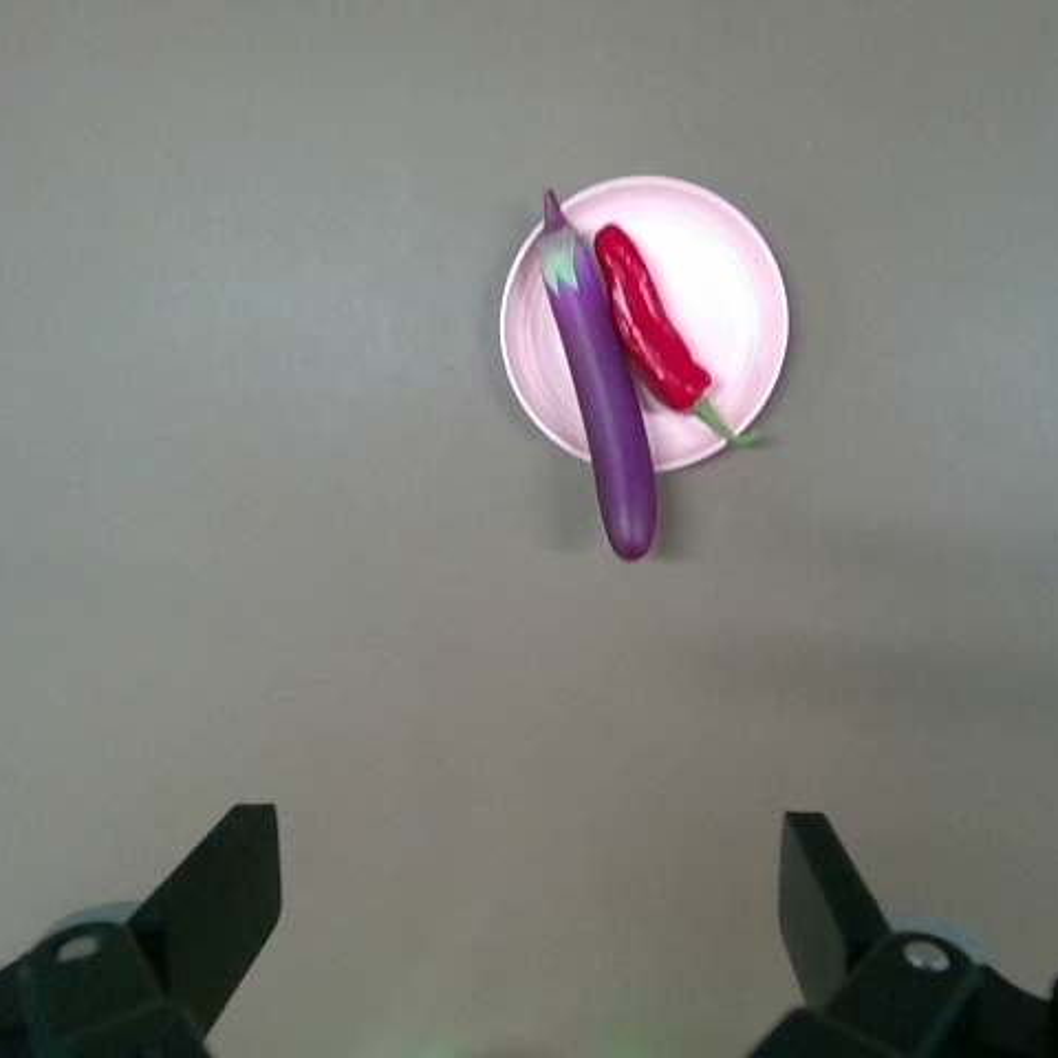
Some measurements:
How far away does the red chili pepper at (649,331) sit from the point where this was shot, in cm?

58 cm

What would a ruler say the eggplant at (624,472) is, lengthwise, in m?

0.24 m

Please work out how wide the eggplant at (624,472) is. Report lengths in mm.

37 mm

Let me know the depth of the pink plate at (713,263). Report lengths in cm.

59 cm

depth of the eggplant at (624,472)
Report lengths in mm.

561 mm

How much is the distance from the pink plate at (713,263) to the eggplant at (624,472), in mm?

165 mm

